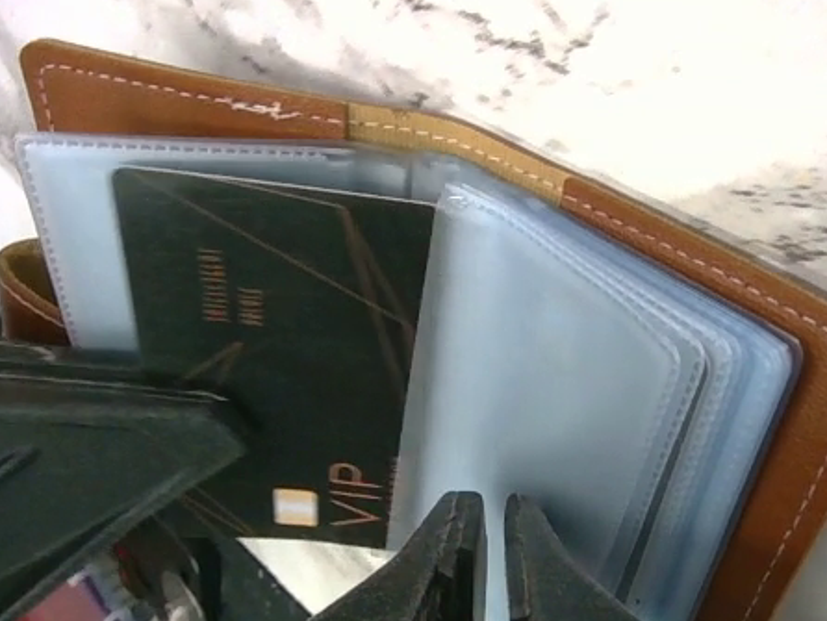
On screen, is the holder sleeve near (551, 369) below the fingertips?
No.

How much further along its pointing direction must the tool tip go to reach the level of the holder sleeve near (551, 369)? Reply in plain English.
Approximately 0.010 m.

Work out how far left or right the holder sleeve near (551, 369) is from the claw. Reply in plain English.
Approximately 0.010 m right.

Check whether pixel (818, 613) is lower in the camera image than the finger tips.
Yes.

